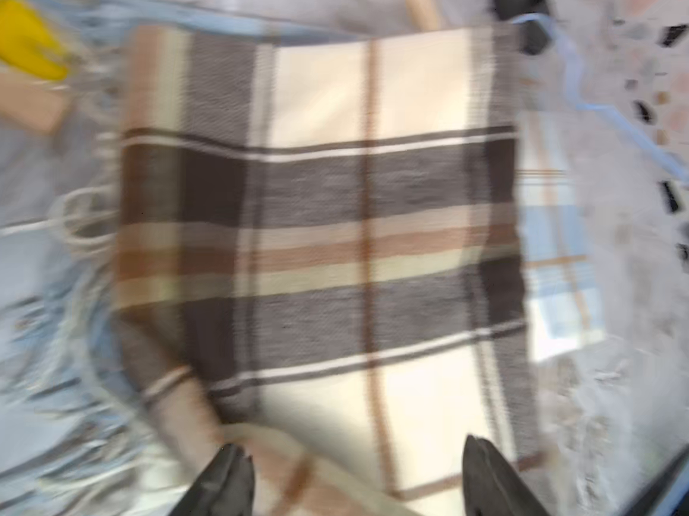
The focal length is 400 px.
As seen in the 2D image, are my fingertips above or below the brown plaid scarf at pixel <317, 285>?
below
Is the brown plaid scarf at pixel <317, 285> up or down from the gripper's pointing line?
down
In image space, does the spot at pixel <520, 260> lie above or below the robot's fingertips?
above
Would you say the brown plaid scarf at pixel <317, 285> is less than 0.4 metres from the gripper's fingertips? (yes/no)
yes
